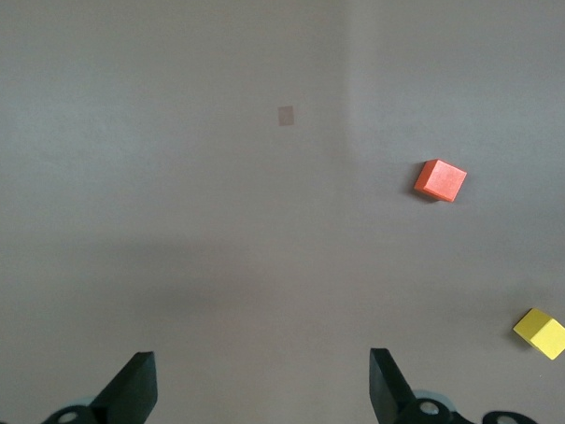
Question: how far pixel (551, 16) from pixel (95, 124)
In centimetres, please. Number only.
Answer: 73.0

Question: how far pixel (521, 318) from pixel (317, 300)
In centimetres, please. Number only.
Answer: 34.2

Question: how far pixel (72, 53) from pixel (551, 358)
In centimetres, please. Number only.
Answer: 89.2

